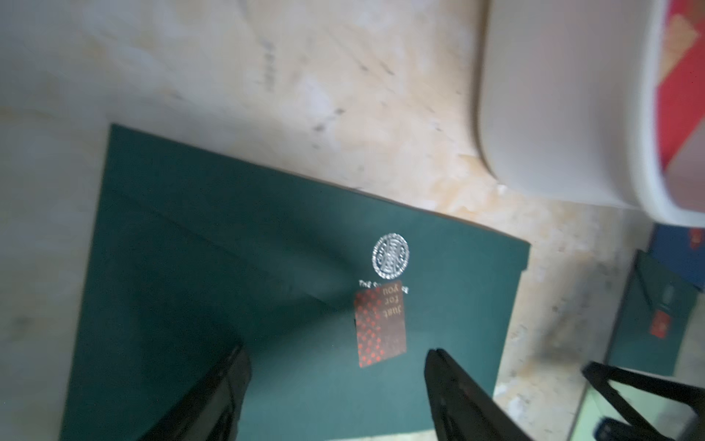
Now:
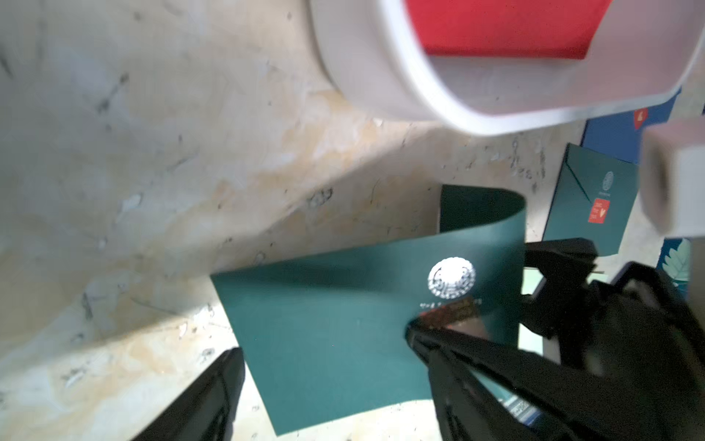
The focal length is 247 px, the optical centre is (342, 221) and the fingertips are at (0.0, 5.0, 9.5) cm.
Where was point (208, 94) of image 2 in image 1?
[391, 138]
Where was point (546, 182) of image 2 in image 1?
[618, 282]
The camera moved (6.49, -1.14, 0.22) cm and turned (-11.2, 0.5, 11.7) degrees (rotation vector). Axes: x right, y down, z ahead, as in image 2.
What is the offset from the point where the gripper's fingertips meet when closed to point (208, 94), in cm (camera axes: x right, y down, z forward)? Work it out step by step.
Same point in image 1: (391, 138)
Lens distortion: small
With the camera's turn undone = (391, 138) rotated by (11.2, -0.5, -11.7) degrees = (369, 71)
Shift in x = 369 - 208 = 161 px
Pixels from centre = 369 - 342 = 27 px
Depth = (focal length × move right - pixels from centre × move ahead) / shift = (247 × 6.49 - 27 × 0.22) / 161 = (1603.03 - 5.94) / 161 = 1597.09 / 161 = 9.9 cm
Right of the camera ≈ -5.3 cm
Down from the camera ≈ -4.7 cm
From the fingertips = (right, down, depth) - fingertips = (-5.3, -4.7, 9.9) - (0.0, 5.0, 9.5) = (-5.3, -9.7, 0.4) cm
Between the fingers? no
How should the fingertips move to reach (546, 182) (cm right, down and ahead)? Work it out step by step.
Same point in image 1: (618, 282)
Lens distortion: small
With the camera's turn undone = (618, 282) rotated by (11.2, -0.5, -11.7) degrees = (613, 177)
Shift in x = 613 - 546 = 67 px
Pixels from centre = 613 - 342 = 271 px
Depth = (focal length × move right - pixels from centre × move ahead) / shift = (247 × 6.49 - 271 × 0.22) / 67 = (1603.03 - 59.62) / 67 = 1543.41 / 67 = 23.0 cm
Right of the camera ≈ 19.2 cm
Down from the camera ≈ -3.4 cm
From the fingertips = (right, down, depth) - fingertips = (19.2, -3.4, 23.0) - (0.0, 5.0, 9.5) = (19.2, -8.4, 13.5) cm
Between the fingers? no
